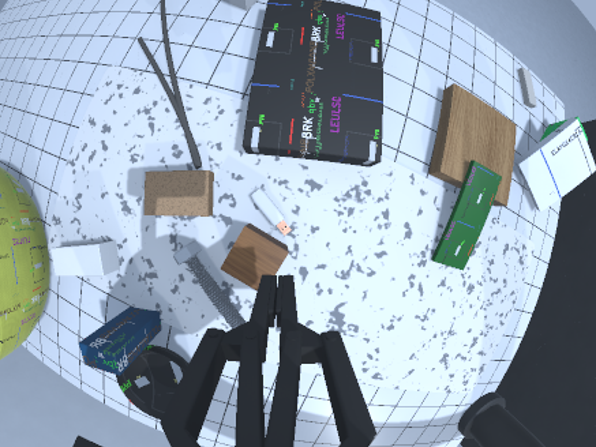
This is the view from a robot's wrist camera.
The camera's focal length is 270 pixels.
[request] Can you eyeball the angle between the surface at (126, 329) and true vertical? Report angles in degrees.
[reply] 0 degrees
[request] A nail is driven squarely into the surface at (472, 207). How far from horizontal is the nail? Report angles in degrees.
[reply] 75 degrees
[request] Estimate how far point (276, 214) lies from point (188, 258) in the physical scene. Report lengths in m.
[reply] 0.087 meters
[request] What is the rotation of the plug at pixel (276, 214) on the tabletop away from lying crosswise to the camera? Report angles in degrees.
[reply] 51 degrees
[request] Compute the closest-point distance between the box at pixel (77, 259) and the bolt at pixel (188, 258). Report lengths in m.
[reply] 0.071 meters
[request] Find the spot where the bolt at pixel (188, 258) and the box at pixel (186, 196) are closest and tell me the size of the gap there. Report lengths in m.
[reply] 0.022 meters
